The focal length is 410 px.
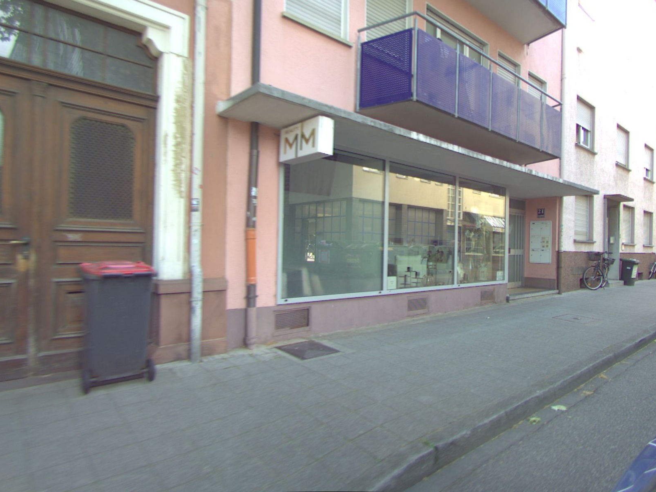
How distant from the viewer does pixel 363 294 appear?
6.16 meters

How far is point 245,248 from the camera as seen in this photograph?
16.4 feet

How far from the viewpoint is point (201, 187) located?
4563 mm

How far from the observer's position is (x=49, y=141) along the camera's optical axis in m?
3.89

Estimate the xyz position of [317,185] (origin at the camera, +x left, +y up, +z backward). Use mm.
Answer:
(166, 885, -6214)

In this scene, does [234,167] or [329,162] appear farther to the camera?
[329,162]

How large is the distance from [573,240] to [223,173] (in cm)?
1073

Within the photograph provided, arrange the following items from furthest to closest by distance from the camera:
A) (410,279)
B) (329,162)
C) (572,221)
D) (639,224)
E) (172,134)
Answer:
1. (639,224)
2. (572,221)
3. (410,279)
4. (329,162)
5. (172,134)

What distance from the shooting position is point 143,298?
3.68m

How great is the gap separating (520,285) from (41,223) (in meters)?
11.0

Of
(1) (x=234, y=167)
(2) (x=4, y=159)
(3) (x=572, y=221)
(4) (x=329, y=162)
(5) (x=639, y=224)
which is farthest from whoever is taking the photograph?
(5) (x=639, y=224)

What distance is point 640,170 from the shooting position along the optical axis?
15.9 m

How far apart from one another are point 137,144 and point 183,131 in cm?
50

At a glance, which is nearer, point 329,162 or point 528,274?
point 329,162

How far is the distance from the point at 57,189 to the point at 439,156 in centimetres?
528

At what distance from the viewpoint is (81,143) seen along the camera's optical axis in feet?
13.3

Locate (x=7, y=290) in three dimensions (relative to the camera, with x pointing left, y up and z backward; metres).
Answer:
(2.87, -0.38, -3.71)

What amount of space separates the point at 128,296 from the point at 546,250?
10.8 metres

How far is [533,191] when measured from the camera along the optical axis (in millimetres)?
10610

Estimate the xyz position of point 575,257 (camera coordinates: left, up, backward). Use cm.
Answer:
(-717, -32, -1165)

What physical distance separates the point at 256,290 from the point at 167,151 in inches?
71.4

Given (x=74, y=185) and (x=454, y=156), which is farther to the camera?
(x=454, y=156)

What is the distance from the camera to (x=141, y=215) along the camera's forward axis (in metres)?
4.42
